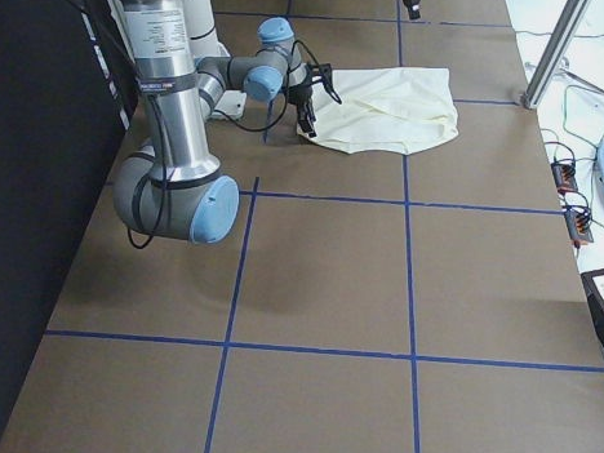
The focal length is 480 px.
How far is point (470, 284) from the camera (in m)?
1.106
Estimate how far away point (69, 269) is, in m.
1.151
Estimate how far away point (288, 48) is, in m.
1.067
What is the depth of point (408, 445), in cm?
90.9
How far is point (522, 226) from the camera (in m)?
1.196
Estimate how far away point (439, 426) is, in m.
0.931
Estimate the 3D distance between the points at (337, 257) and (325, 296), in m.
0.105
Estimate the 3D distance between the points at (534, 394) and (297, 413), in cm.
48.1
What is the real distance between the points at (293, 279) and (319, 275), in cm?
6.1
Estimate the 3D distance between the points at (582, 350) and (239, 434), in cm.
73.5
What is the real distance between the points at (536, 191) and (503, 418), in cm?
60.2
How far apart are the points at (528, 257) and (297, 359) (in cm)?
60.2
